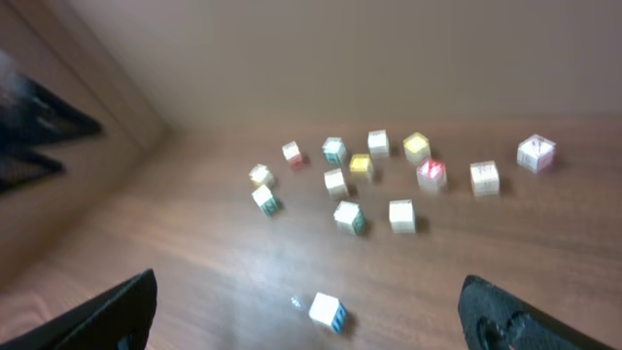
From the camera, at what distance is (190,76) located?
0.786 metres

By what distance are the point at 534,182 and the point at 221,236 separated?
49.6 centimetres

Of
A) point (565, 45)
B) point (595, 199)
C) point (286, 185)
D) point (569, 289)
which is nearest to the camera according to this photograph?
point (569, 289)

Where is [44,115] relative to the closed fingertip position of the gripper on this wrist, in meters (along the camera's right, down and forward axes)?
(-0.237, -0.088, 0.186)

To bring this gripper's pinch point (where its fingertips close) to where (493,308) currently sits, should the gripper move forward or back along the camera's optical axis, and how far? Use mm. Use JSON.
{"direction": "back", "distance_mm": 17}

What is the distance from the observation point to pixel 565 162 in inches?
16.49

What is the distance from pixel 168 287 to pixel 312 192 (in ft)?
0.967

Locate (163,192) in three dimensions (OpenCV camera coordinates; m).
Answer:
(-0.349, 0.045, 0.761)

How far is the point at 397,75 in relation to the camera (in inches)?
21.52

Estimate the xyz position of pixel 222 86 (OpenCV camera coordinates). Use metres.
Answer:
(-0.208, -0.214, 0.764)

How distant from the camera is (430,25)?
0.463 m

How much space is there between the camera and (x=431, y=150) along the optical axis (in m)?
0.526

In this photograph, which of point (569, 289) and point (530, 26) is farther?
point (530, 26)

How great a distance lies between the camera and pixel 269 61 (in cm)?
64.5

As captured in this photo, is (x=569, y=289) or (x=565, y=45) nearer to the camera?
(x=569, y=289)

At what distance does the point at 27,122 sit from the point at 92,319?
0.284 metres

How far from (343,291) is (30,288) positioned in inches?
28.33

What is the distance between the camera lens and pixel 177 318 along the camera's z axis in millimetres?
480

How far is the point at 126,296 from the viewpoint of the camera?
80mm

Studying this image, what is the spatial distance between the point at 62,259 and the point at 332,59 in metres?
0.749

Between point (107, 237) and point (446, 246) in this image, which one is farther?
point (107, 237)

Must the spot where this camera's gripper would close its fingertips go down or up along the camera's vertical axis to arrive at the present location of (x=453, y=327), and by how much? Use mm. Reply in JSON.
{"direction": "down", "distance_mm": 129}

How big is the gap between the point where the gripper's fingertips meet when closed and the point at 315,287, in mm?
355

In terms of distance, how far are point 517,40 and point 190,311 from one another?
2.013 ft

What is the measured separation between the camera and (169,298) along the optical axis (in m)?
0.513

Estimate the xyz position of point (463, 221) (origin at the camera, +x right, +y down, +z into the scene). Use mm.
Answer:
(205, 62, 415)

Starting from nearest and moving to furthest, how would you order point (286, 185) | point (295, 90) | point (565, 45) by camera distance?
1. point (565, 45)
2. point (286, 185)
3. point (295, 90)
